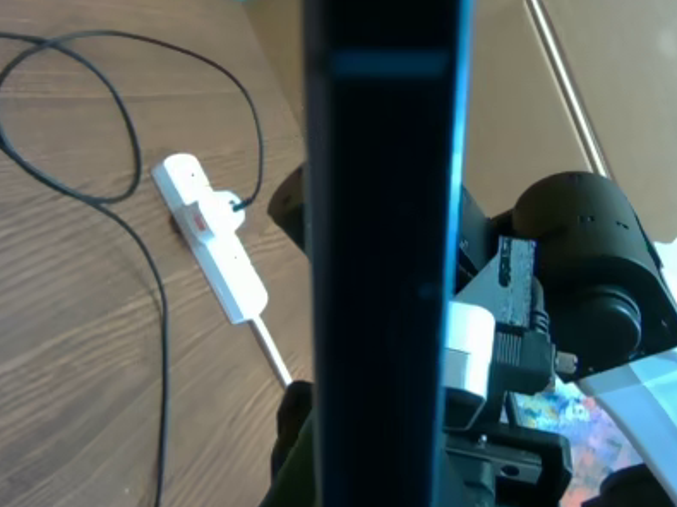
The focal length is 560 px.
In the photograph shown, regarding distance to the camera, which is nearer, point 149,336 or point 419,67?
point 419,67

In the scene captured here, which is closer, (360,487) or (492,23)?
(360,487)

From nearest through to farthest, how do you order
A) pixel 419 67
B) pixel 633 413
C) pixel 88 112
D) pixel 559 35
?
1. pixel 419 67
2. pixel 633 413
3. pixel 88 112
4. pixel 559 35

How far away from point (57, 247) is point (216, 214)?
168 millimetres

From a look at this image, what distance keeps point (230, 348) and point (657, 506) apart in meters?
0.450

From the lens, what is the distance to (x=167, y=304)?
0.592 metres

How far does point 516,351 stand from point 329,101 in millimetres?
108

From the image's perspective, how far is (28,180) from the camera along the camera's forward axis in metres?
0.505

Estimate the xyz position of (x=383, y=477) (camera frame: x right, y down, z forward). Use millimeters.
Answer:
(5, 23, 59)

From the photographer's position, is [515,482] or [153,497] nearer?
[515,482]

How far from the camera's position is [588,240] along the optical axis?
19.7cm

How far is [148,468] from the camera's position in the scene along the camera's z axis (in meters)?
0.509

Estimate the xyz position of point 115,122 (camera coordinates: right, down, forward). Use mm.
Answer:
(-240, -143, 620)

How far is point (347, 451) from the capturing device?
58mm

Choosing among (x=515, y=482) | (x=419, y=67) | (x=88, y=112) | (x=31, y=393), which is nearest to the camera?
(x=419, y=67)

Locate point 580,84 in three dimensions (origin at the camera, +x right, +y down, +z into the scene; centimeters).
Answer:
(36.7, -25.6, 80.9)

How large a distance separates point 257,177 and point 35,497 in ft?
1.651

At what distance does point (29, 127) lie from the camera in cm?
52.5

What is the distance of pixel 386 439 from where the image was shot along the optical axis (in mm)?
57

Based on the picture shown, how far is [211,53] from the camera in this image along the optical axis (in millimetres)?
833

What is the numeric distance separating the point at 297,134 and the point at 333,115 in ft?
3.130

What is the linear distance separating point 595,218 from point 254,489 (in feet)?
1.684

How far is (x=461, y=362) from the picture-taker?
130 mm
